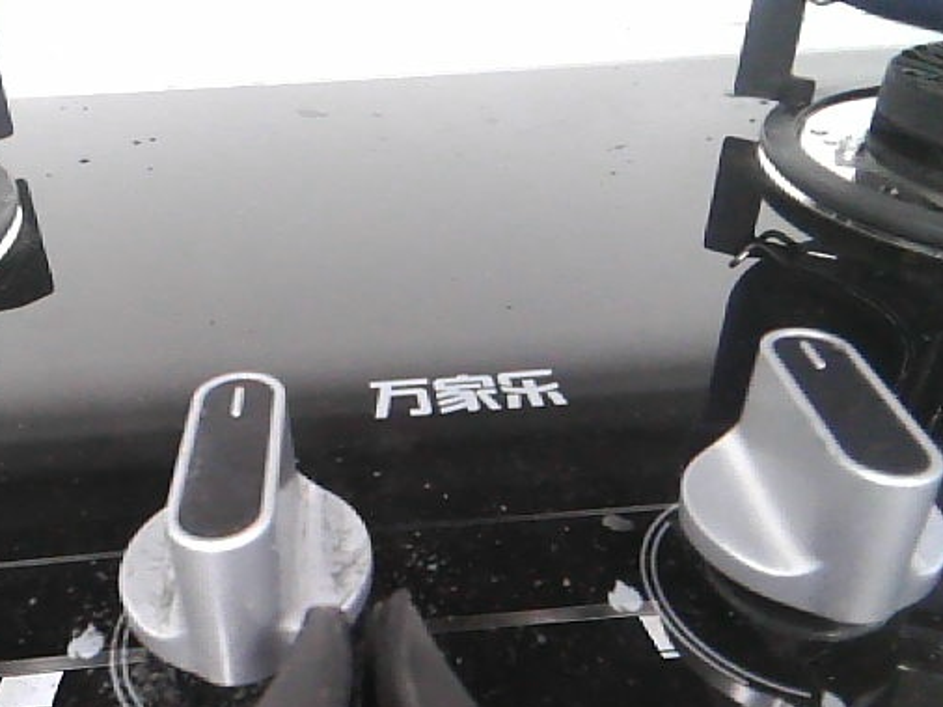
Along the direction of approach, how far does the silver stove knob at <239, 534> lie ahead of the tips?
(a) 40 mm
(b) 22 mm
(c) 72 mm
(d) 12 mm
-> b
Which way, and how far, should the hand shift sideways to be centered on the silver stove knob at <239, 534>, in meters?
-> Left 0.017 m.
